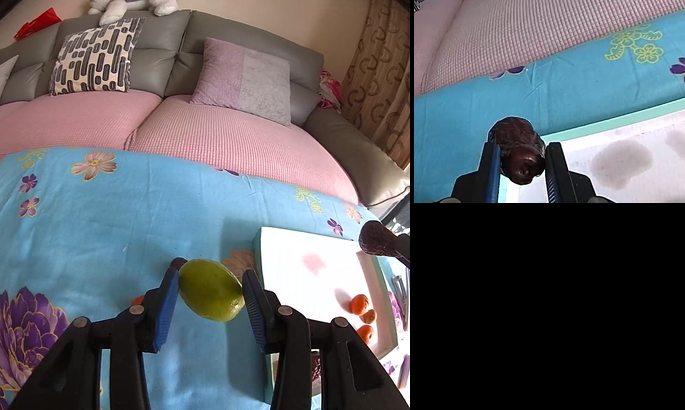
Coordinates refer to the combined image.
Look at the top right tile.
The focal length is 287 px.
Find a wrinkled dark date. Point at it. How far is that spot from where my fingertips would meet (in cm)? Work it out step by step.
Where the fingertips would meet: at (521, 156), depth ≈ 12.9 cm
Wrinkled dark date: at (519, 152), depth ≈ 12.1 cm
Forward = object depth - fingertip depth = 12.1 - 12.9 = -0.8 cm
Right of the fingertips ≈ -0.1 cm
Down from the fingertips ≈ -0.4 cm
Distance = sqrt(forward^2 + right^2 + down^2) = sqrt((-0.8)^2 + (-0.1)^2 + (-0.4)^2) = 0.9 cm
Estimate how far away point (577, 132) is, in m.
0.273
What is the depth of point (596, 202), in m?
0.077
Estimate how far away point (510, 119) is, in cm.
13.5
